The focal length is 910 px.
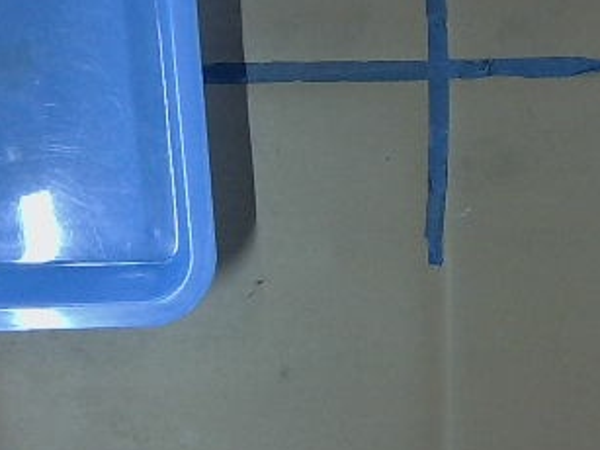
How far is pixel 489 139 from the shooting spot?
447 millimetres

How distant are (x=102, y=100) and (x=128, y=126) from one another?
0.017 meters

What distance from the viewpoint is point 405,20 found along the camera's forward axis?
0.436 meters

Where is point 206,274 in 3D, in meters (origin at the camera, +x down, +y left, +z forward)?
(0.024, 0.044, 0.453)

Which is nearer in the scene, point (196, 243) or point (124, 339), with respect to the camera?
point (196, 243)

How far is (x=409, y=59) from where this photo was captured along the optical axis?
0.441 metres

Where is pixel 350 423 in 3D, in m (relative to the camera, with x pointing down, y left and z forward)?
(0.107, -0.028, 0.501)

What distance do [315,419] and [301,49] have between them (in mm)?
199

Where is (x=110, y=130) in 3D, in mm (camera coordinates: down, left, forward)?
(-48, 93, 469)

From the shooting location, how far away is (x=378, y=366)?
49.0 centimetres

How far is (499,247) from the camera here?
463 mm

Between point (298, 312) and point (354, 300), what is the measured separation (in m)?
0.030

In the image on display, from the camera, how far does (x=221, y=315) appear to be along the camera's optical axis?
19.38 inches

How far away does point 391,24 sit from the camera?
0.437 meters

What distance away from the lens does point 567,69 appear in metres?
0.432

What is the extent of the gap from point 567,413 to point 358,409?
0.113m

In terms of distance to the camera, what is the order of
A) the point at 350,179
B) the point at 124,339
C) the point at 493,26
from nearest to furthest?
1. the point at 493,26
2. the point at 350,179
3. the point at 124,339

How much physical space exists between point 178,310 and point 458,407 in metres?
0.158

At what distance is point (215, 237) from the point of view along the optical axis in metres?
0.479

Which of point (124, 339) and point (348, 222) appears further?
point (124, 339)

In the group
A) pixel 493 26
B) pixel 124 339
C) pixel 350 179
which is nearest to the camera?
pixel 493 26

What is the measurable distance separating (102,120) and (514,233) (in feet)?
0.705

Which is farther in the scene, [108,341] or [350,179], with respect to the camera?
[108,341]
